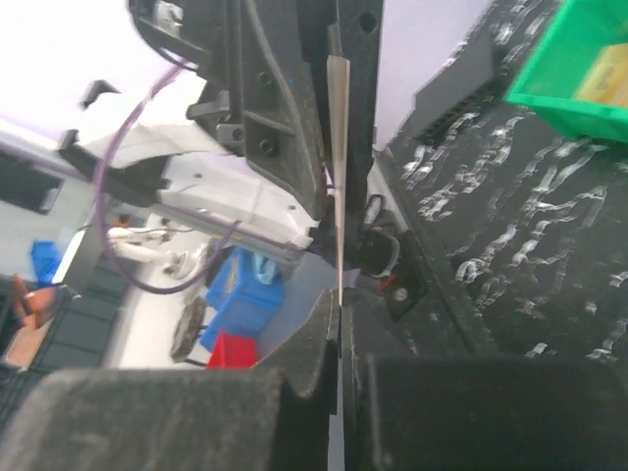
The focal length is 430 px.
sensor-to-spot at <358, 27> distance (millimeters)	164
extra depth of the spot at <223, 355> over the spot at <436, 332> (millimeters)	397
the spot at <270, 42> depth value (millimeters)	157
